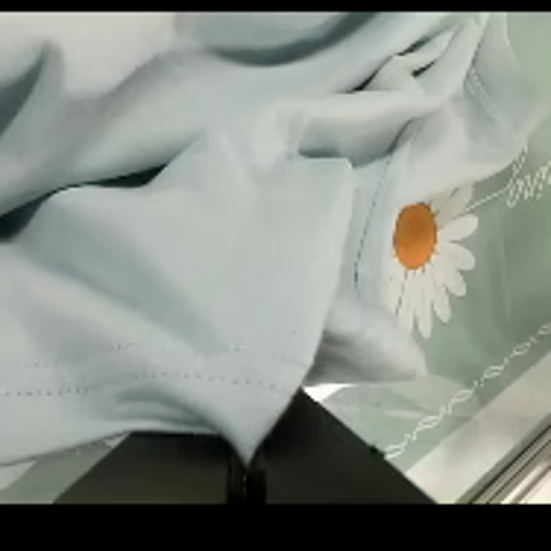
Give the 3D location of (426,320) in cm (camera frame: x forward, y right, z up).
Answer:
(41.9, 8.9, -2.7)

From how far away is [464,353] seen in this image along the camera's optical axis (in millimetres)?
447

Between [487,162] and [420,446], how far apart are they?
0.580 ft

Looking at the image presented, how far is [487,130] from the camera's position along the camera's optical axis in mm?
430

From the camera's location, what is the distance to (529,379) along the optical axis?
0.502 meters

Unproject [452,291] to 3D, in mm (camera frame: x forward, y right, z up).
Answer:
(433, 108, -10)

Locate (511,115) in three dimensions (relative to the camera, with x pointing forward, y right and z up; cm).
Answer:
(44.6, 14.8, 10.0)

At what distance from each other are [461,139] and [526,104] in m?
0.076

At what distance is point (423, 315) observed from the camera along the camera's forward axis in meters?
0.416

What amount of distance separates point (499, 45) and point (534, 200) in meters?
0.111

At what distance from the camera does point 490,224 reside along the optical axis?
451 mm

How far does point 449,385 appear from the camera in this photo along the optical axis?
44.1 centimetres

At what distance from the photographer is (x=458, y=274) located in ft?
1.424

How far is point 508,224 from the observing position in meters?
0.463

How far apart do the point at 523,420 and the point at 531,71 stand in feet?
0.782

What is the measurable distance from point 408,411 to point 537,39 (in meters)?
0.254

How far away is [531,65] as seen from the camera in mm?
460

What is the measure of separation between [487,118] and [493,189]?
0.150ft
